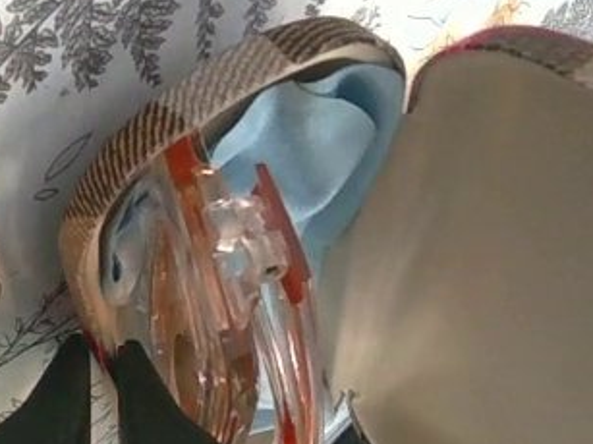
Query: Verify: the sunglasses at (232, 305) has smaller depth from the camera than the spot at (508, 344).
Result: Yes
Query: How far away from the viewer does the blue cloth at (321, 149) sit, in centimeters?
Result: ~14.5 cm
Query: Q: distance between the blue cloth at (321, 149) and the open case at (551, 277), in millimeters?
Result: ~43 mm
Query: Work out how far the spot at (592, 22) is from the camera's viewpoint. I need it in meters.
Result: ~0.378 m
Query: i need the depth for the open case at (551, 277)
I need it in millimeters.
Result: ~149 mm
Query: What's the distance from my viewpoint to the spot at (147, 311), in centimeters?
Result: ~13.0 cm
